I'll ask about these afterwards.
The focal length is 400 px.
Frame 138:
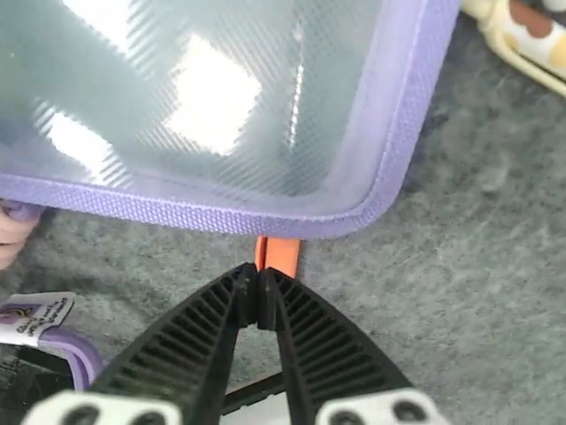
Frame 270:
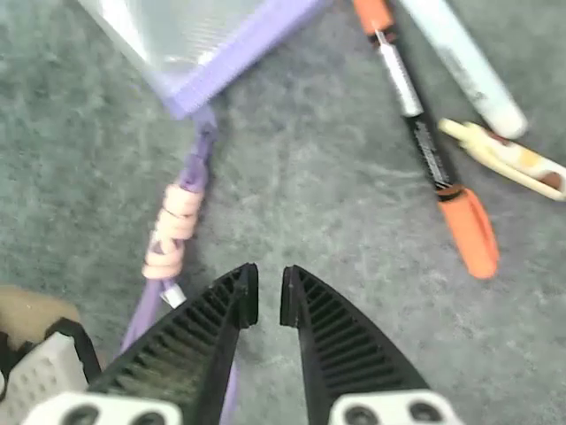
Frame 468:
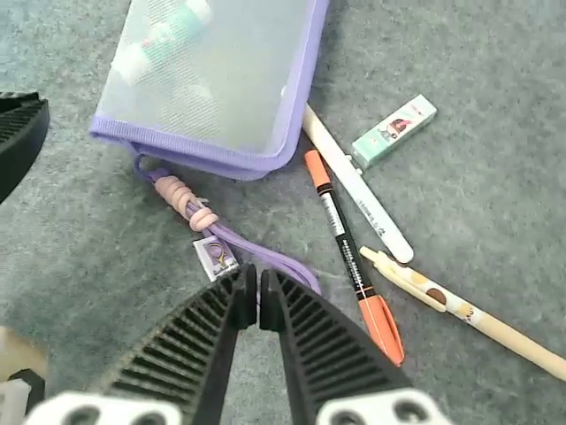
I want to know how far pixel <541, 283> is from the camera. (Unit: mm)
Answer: 243mm
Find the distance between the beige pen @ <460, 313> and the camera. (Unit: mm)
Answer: 232mm
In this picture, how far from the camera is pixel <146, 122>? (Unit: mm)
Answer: 240mm
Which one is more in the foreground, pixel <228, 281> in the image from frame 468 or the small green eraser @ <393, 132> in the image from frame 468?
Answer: pixel <228, 281> in the image from frame 468
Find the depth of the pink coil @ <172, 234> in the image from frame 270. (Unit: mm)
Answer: 183mm
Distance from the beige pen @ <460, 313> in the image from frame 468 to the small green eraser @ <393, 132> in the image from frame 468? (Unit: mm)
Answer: 121mm
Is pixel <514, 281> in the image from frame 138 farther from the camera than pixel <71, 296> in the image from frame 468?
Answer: nope
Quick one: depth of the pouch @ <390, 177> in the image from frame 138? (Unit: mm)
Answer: 139mm
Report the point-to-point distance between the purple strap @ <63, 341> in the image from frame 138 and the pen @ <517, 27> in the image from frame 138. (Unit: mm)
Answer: 187mm
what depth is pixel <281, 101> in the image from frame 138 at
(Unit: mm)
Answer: 131mm
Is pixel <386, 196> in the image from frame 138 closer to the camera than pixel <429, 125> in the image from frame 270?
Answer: yep
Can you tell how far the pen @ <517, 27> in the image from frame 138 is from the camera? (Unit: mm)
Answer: 118mm
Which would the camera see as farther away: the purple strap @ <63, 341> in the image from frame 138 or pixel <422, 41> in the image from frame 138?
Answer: the purple strap @ <63, 341> in the image from frame 138
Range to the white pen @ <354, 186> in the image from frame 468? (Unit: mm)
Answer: 258mm
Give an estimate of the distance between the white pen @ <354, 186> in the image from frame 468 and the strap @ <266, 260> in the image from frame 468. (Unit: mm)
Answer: 74mm
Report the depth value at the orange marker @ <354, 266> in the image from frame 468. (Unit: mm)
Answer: 243mm
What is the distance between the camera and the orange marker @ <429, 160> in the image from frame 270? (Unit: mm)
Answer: 173mm
